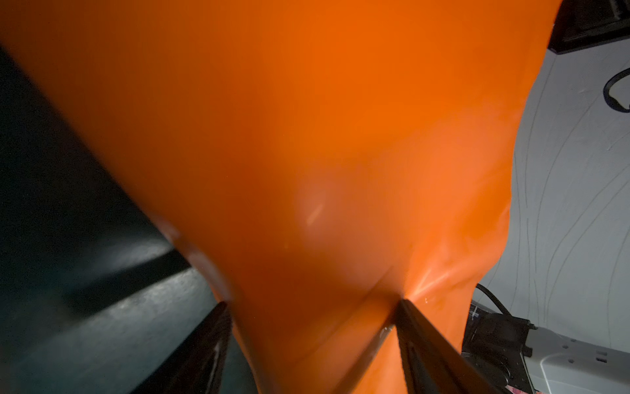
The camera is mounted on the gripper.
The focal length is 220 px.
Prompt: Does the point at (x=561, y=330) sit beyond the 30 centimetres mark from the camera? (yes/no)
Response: yes

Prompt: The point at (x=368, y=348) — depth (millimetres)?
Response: 99 millimetres

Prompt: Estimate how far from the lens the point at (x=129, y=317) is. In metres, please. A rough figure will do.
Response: 0.09 metres

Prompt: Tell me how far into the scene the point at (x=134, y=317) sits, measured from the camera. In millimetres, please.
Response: 92 millimetres

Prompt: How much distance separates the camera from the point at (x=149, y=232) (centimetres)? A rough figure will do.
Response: 9 centimetres

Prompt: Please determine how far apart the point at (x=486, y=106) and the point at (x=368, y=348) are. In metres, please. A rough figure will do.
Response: 0.10 metres

